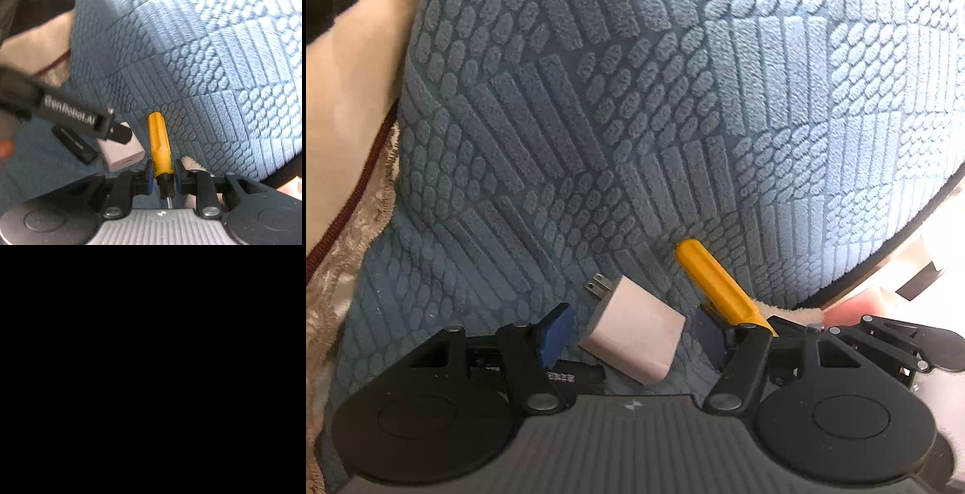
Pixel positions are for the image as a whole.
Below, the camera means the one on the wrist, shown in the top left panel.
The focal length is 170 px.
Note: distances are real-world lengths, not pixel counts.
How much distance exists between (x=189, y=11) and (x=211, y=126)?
0.439ft

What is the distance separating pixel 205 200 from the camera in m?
0.062

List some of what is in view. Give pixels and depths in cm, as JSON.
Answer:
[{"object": "yellow-handled screwdriver", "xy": [159, 142], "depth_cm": 14.4}]

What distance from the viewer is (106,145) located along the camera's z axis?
214mm

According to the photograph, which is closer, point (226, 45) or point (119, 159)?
point (226, 45)

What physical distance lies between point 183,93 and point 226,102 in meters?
0.052

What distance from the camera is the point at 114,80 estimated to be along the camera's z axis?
0.781 ft

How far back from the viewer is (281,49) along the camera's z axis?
10.2 centimetres

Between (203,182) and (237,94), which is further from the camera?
(237,94)

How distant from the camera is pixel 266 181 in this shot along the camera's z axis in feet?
0.540

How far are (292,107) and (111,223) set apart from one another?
0.173 m

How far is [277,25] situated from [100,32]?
21.9 centimetres

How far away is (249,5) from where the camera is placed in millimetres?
99

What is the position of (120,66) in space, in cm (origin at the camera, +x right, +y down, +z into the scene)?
(-4.3, -7.8, 21.9)

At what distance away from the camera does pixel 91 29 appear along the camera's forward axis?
21.0 cm

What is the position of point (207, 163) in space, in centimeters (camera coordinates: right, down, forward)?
(7.9, 5.8, 21.7)

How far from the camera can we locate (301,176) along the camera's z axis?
124 mm

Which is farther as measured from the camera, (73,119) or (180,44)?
(180,44)
